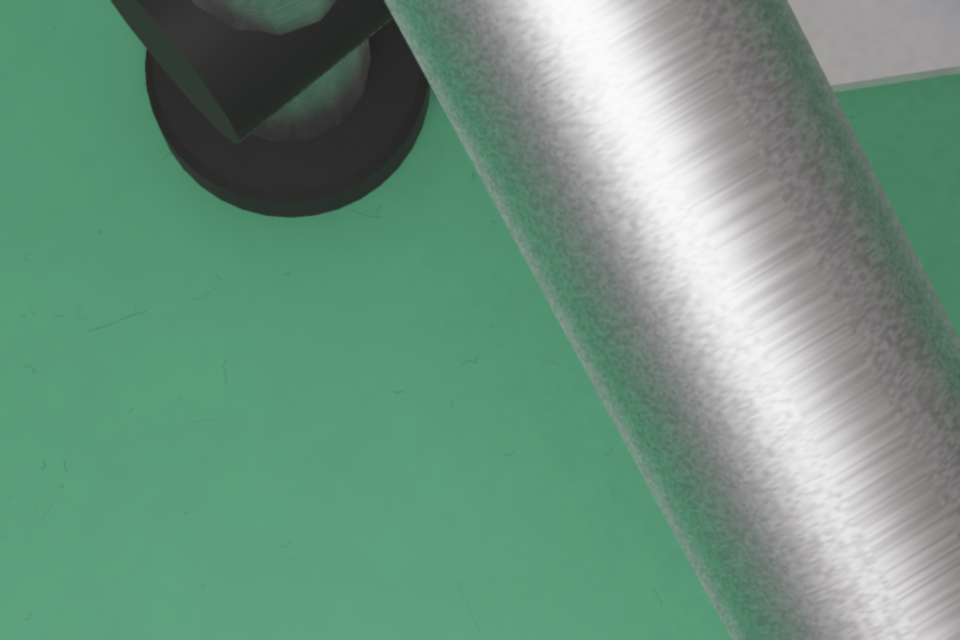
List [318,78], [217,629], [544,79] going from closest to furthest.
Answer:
[544,79]
[318,78]
[217,629]

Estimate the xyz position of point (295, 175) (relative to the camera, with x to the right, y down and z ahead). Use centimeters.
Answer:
(-7.7, -6.0, 111.2)

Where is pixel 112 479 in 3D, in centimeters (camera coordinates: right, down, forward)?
(-15.4, 6.7, 112.2)

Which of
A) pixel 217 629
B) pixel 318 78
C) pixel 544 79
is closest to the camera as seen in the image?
pixel 544 79

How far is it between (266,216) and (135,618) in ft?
0.59

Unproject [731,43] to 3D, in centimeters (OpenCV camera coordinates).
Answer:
(4.7, -5.2, 50.0)

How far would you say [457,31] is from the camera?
1.646 feet

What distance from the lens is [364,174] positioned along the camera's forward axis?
111.4 cm

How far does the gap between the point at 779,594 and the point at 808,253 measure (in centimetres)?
6.9

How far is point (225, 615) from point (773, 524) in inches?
24.46

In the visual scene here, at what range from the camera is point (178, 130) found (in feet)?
3.66

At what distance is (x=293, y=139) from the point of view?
3.650 feet

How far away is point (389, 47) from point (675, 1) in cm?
63.5

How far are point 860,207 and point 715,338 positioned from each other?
0.04 meters

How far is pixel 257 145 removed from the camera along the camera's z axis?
3.655ft

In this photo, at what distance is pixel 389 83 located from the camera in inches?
44.07

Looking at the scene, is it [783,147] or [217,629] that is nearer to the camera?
[783,147]

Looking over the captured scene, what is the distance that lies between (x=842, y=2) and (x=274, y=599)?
1.153 feet

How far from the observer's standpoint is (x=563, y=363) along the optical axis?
3.714ft

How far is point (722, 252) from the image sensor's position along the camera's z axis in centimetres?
50.2

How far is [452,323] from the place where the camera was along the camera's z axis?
113.5 centimetres

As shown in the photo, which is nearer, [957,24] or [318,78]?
[318,78]
